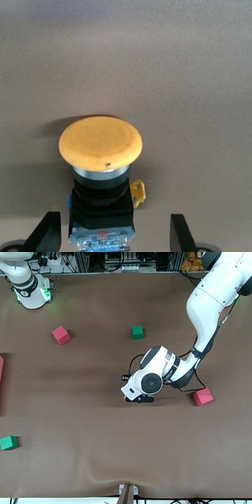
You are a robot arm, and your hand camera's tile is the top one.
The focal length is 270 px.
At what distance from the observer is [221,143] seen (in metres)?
0.16

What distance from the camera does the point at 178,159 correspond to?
0.16 meters

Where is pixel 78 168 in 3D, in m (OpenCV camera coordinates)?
(-0.022, 0.019, 0.123)

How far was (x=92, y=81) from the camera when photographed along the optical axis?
13.2 cm

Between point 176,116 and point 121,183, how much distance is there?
0.157 ft

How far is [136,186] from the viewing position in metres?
0.16

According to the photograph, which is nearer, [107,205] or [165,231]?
[107,205]

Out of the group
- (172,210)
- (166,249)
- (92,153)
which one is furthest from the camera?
(166,249)

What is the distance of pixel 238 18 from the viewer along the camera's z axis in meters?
0.12

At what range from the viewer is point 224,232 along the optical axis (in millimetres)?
206

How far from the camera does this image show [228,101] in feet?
0.48

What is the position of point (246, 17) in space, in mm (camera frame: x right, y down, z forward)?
(56, -50, 126)

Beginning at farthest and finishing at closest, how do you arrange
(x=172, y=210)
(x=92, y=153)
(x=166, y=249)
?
(x=166, y=249)
(x=172, y=210)
(x=92, y=153)

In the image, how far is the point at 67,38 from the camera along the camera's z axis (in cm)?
12.1

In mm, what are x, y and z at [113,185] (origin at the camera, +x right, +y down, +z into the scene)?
(-6, 27, 126)

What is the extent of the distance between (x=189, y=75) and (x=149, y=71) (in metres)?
0.02

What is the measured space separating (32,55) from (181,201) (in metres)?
0.13

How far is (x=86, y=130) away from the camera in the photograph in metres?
0.13

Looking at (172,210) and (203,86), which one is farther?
(172,210)

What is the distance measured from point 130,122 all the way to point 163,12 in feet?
0.18

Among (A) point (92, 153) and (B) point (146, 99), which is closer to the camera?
(A) point (92, 153)
